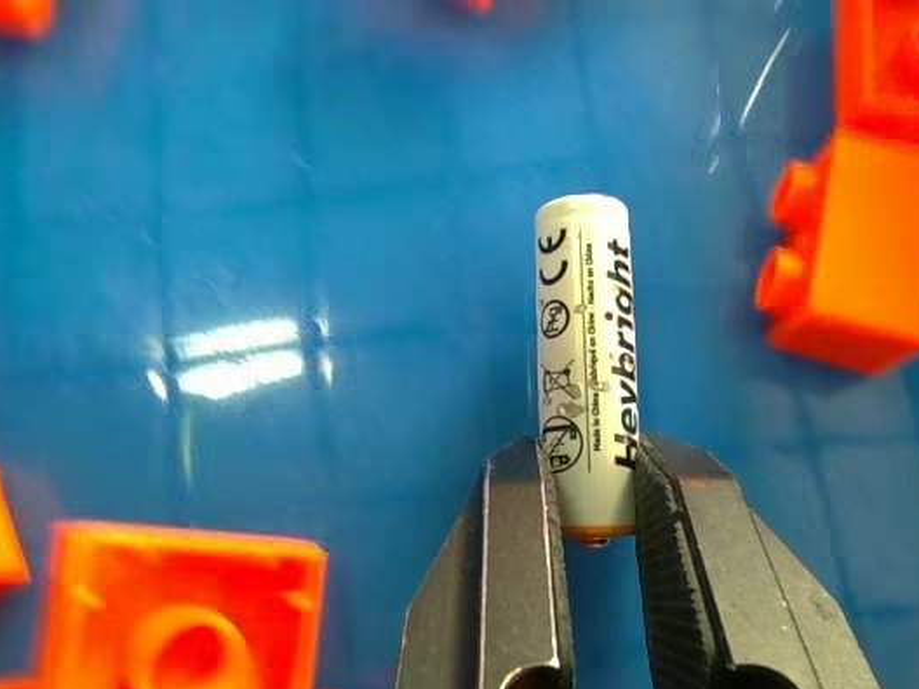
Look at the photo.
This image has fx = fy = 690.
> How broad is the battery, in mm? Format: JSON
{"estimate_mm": 14}
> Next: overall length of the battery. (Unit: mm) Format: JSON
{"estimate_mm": 49}
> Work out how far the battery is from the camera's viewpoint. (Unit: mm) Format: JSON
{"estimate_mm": 97}
